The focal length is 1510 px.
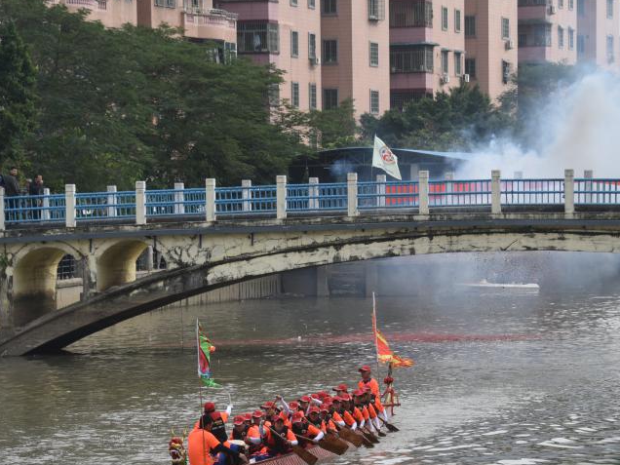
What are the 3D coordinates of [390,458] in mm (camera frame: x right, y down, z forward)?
(1574, 4429, 29489)

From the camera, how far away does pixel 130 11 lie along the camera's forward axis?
72940 mm

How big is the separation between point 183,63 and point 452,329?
744 inches

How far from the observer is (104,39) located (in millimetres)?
59002

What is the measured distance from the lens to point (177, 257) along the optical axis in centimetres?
4315

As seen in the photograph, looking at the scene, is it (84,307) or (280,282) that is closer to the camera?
(84,307)

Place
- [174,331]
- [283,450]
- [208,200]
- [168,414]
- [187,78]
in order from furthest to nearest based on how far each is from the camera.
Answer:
[187,78] → [174,331] → [208,200] → [168,414] → [283,450]

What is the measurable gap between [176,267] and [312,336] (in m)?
9.07

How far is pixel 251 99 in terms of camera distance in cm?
6586

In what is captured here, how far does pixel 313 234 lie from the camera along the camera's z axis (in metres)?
42.1

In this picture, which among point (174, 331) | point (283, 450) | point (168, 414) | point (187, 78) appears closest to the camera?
point (283, 450)

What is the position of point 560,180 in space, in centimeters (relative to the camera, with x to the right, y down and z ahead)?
(656, -136, 3932)

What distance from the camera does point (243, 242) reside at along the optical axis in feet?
140

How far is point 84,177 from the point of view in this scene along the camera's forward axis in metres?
55.2

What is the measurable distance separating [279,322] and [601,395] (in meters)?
21.6

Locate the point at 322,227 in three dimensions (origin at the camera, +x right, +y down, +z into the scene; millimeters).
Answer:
(339, -135, 41818)

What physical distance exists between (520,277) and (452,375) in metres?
35.4

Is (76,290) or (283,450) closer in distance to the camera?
(283,450)

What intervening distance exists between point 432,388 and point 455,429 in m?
5.86

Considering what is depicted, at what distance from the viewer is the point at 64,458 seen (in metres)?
30.5

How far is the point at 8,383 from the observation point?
40250mm

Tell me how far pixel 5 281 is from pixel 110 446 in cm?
1414

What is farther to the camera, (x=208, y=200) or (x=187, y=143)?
(x=187, y=143)
